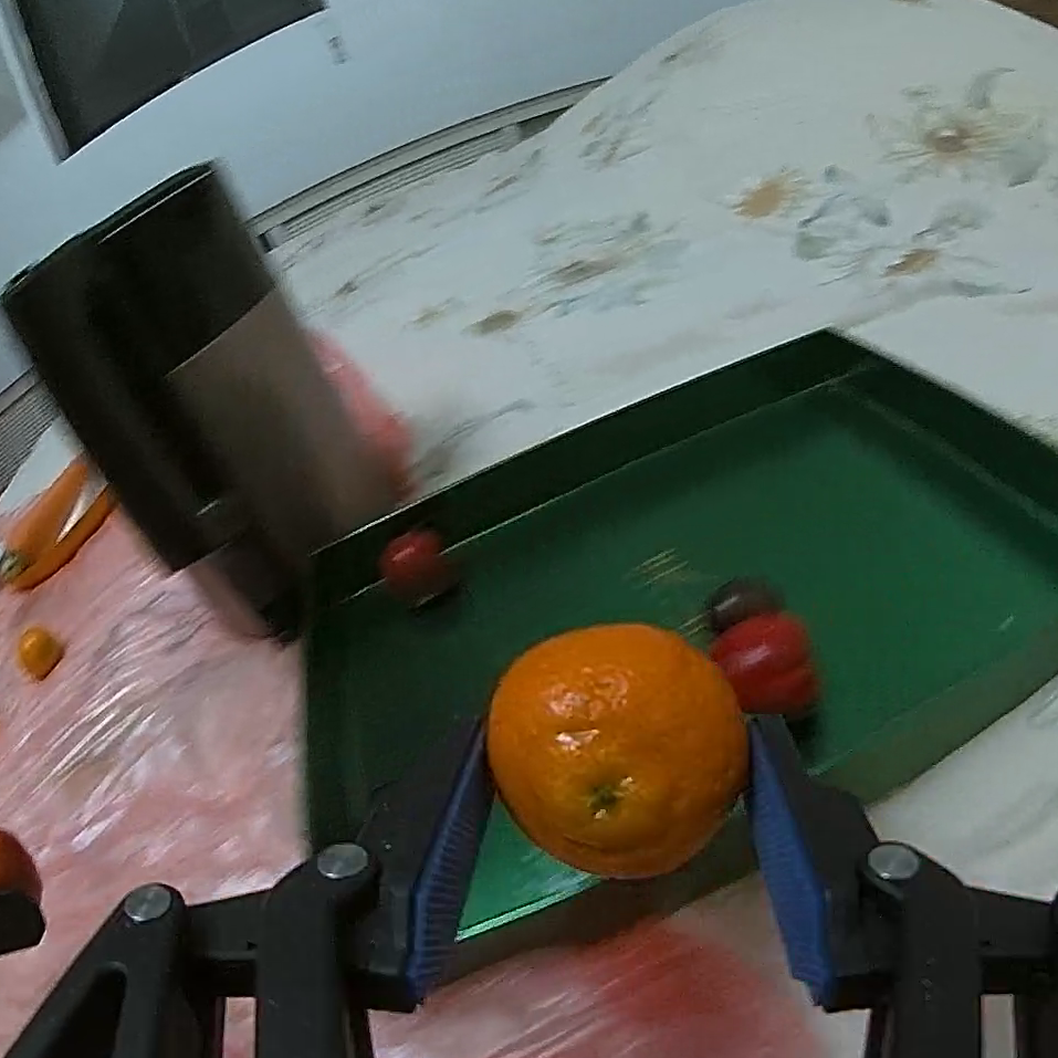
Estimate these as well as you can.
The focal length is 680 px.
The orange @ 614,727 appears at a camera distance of 0.10 meters.
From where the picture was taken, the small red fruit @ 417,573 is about 0.29 meters away.
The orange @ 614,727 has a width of 0.04 meters.
